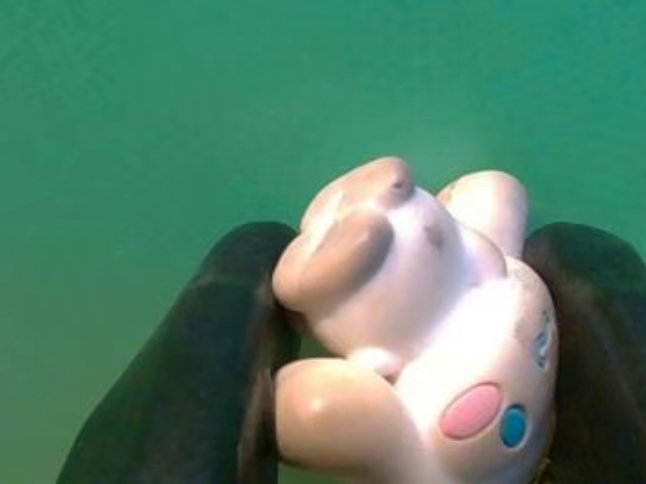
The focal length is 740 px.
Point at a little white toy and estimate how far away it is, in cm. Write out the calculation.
Location: (430, 412)
Edge pixels: (323, 344), (556, 344)
Apparent size = 556 - 323 = 233 px
Real size ≈ 2.5 cm
Distance from the camera = focal length × real size / apparent size = 740 × 2.5 / 233 = 7.9 cm
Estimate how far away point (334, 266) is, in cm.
7.7
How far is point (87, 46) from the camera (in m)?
0.097
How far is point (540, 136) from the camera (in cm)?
10.6
